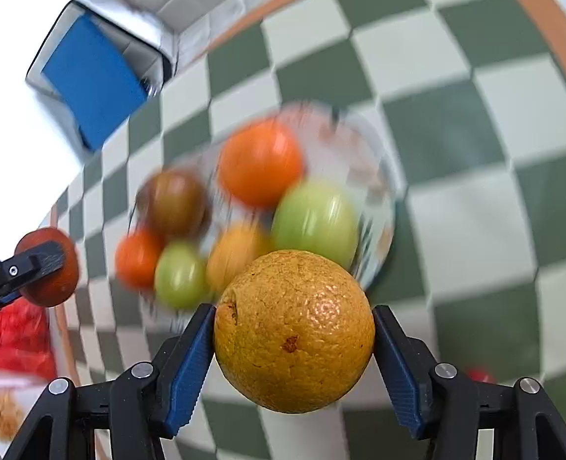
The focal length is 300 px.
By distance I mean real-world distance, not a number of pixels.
d(the spot at (x=52, y=310), the spot at (x=205, y=244)) - 57.1 cm.
direct distance the spot at (x=360, y=36)–the spot at (x=85, y=57) - 89.9 cm.
far object the spot at (x=85, y=57) vs the spot at (x=347, y=357) - The spot at (x=85, y=57).
